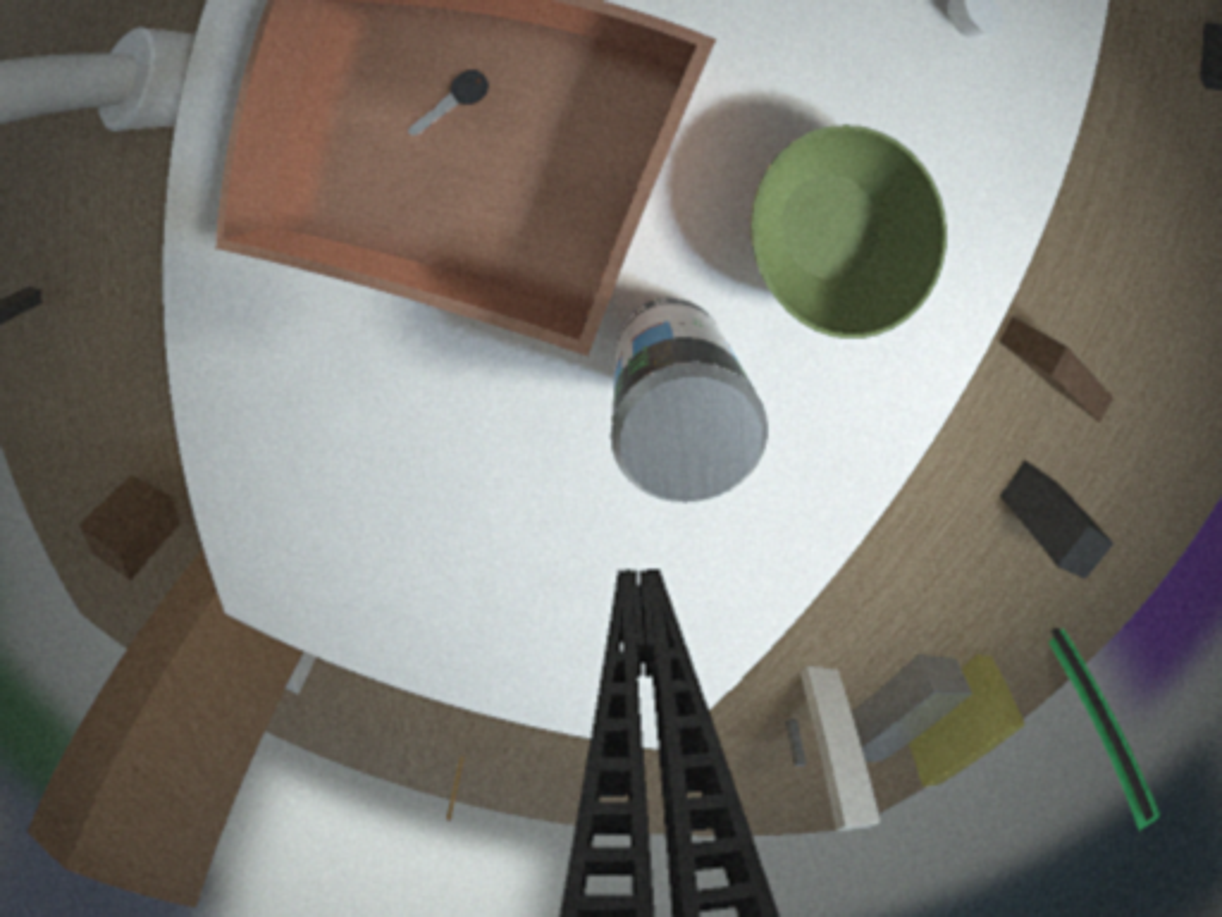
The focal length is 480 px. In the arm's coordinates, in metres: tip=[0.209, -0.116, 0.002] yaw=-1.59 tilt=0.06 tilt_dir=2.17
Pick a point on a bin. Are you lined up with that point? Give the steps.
Bin: pixel (476, 175)
Going straight down, the gripper lands at: (635, 449)
Offset right in the picture ≈ -0.092 m
Offset up in the picture ≈ 0.112 m
Picture right, in the arm's axes = (cos(yaw), sin(yaw)) = (cos(-1.59), sin(-1.59)) = (-0.019, -1.000)
Picture up, in the arm's axes = (-sin(yaw), cos(yaw)) = (1.000, -0.019)
Move = offset right * picture right + offset up * picture up = -0.092 * (-0.019, -1.000) + 0.112 * (1.000, -0.019) = (0.114, 0.090) m
Goal = tip + move = (0.209, -0.116) + (0.114, 0.090) = (0.323, -0.026) m
Distance to move = sqrt(0.114^2 + 0.090^2) = 0.145 m
Lined up (within 0.02 m)? 0.145 >= 0.02, so no
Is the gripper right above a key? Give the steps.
Key: pixel (459, 94)
Going straight down, the gripper lands at: (635, 449)
Offset right in the picture ≈ -0.100 m
Offset up in the picture ≈ 0.163 m
Picture right, in the arm's axes = (cos(yaw), sin(yaw)) = (cos(-1.59), sin(-1.59)) = (-0.019, -1.000)
Picture up, in the arm's axes = (-sin(yaw), cos(yaw)) = (1.000, -0.019)
Move = offset right * picture right + offset up * picture up = -0.100 * (-0.019, -1.000) + 0.163 * (1.000, -0.019) = (0.165, 0.097) m
Goal = tip + move = (0.209, -0.116) + (0.165, 0.097) = (0.374, -0.019) m
Distance to move = sqrt(0.165^2 + 0.097^2) = 0.191 m
Lined up (within 0.02 m)? 0.191 >= 0.02, so no
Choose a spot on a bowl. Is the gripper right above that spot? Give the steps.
Bowl: pixel (848, 232)
Going straight down, the gripper lands at: (635, 449)
Offset right in the picture ≈ 0.129 m
Offset up in the picture ≈ 0.087 m
Picture right, in the arm's axes = (cos(yaw), sin(yaw)) = (cos(-1.59), sin(-1.59)) = (-0.019, -1.000)
Picture up, in the arm's axes = (-sin(yaw), cos(yaw)) = (1.000, -0.019)
Move = offset right * picture right + offset up * picture up = 0.129 * (-0.019, -1.000) + 0.087 * (1.000, -0.019) = (0.085, -0.131) m
Goal = tip + move = (0.209, -0.116) + (0.085, -0.131) = (0.294, -0.247) m
Distance to move = sqrt(0.085^2 + (-0.131)^2) = 0.156 m
Lined up (within 0.02 m)? 0.156 >= 0.02, so no
